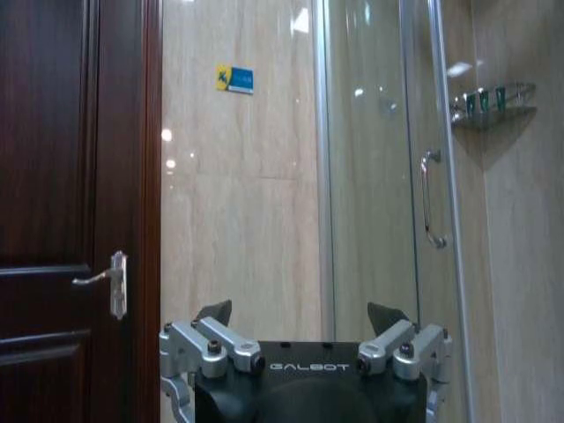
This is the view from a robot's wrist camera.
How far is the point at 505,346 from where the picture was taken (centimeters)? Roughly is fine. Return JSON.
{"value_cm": 118}

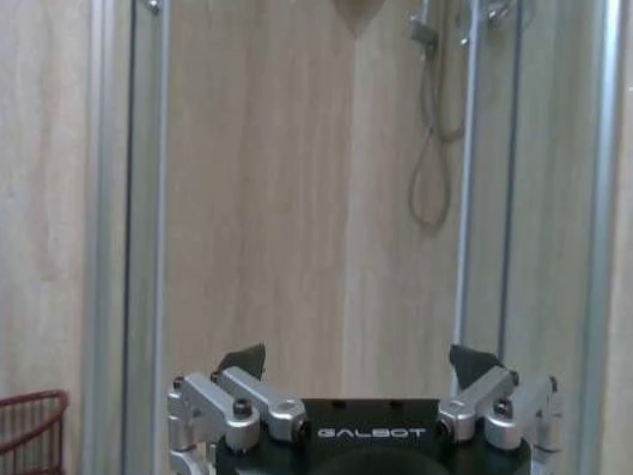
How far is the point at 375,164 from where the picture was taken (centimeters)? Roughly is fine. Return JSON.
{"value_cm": 135}

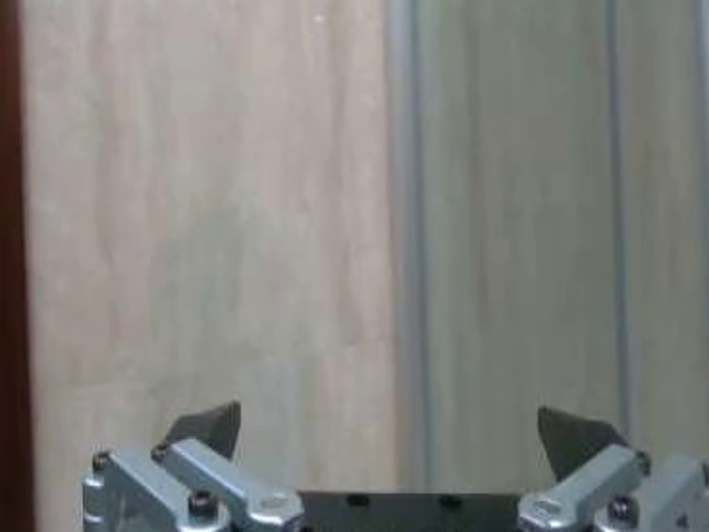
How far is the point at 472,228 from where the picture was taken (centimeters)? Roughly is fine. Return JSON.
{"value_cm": 82}

